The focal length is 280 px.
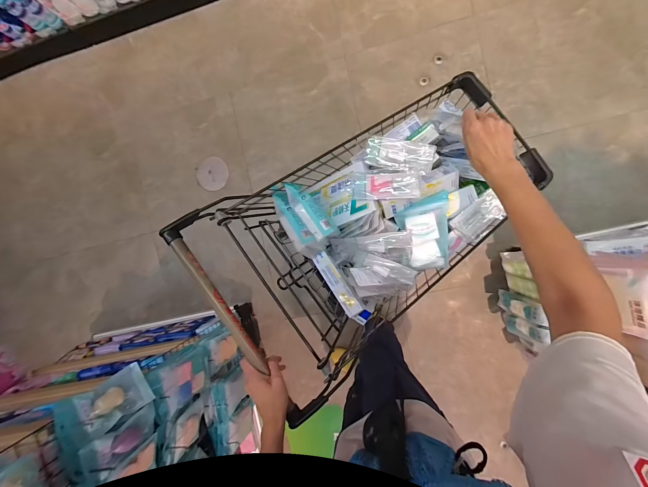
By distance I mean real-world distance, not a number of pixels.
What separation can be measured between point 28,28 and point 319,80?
119.0cm

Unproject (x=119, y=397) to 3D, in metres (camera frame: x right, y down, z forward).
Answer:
(-0.469, 0.353, 0.642)

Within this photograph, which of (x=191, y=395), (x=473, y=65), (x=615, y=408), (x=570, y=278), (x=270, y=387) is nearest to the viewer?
(x=615, y=408)

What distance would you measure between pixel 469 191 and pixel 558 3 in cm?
121.0

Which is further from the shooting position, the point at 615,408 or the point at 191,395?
the point at 191,395

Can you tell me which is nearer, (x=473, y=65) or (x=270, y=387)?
(x=270, y=387)

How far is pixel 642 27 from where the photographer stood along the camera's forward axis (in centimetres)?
112.2

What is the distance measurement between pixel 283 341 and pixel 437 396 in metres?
0.778

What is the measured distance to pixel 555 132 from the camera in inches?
47.41

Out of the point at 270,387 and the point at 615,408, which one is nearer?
the point at 615,408

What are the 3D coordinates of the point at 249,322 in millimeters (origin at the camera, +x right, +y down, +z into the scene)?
(-382, 409, 1445)

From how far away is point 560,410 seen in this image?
24.2cm

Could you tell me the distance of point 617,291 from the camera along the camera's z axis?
0.613 meters

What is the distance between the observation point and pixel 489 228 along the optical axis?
0.618 m

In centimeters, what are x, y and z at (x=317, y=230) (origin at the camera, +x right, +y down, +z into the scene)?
(-1.5, -3.0, 64.0)

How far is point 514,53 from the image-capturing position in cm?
123.6

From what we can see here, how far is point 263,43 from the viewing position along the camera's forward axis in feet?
4.371

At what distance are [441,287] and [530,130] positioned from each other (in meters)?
0.803

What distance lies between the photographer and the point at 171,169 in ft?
4.933

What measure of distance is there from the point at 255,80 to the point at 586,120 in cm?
148.3

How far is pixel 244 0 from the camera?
4.266ft

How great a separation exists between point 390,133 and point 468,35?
96.7cm

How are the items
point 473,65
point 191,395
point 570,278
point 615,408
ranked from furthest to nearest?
point 473,65
point 191,395
point 570,278
point 615,408
